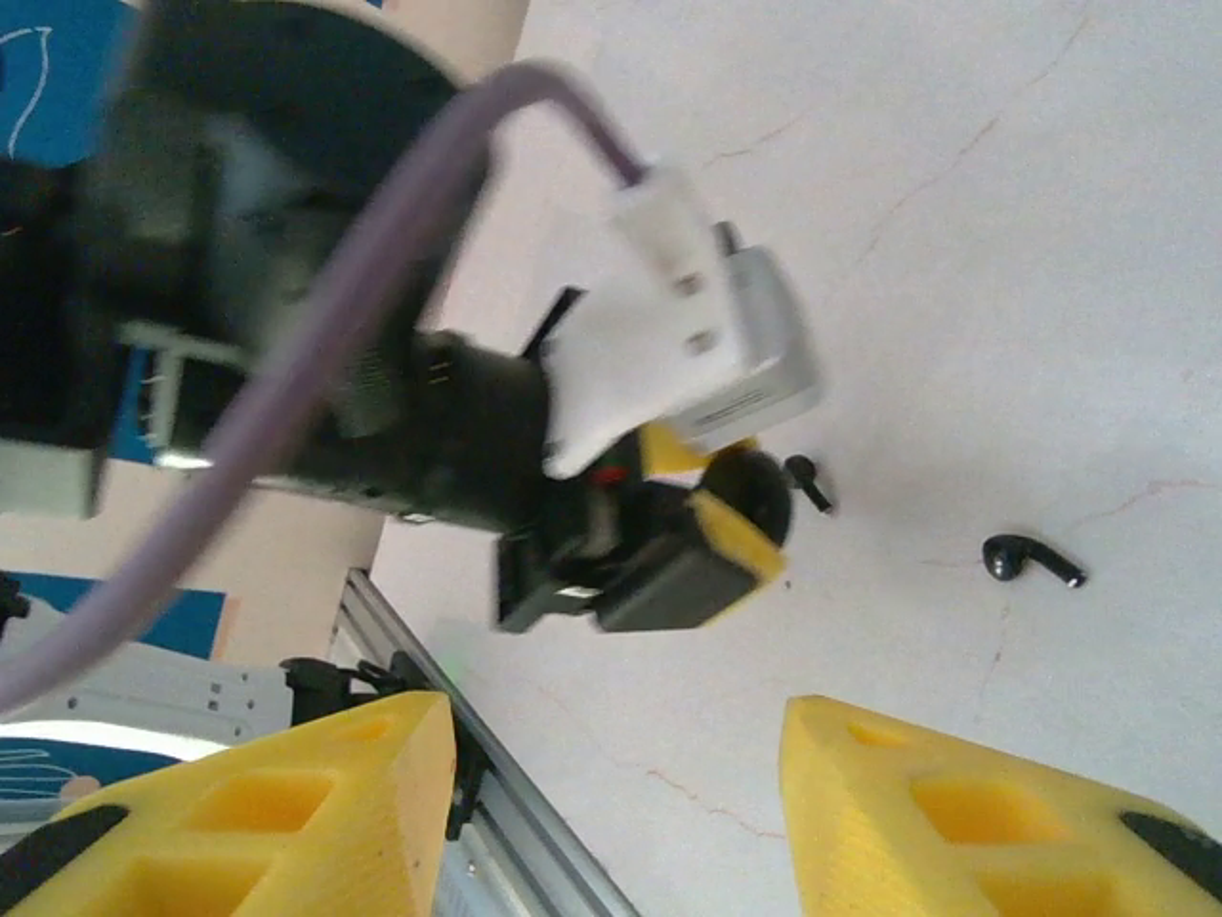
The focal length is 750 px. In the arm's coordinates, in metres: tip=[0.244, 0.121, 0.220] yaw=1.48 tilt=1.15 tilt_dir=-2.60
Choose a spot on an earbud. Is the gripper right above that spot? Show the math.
Earbud: pixel (1007, 553)
Going straight down, the gripper lands at: (1201, 738)
Offset right in the picture: about -0.040 m
Offset up in the picture: about 0.060 m
Picture right, in the arm's axes = (cos(yaw), sin(yaw)) = (cos(1.48), sin(1.48)) = (0.091, 0.996)
Picture up, in the arm's axes = (-sin(yaw), cos(yaw)) = (-0.996, 0.091)
Move = offset right * picture right + offset up * picture up = -0.040 * (0.091, 0.996) + 0.060 * (-0.996, 0.091) = (-0.063, -0.034) m
Goal = tip + move = (0.244, 0.121) + (-0.063, -0.034) = (0.181, 0.087) m
Length of the move = sqrt((-0.063)^2 + (-0.034)^2) = 0.072 m
Lined up (within 0.02 m)? 0.072 >= 0.02, so no
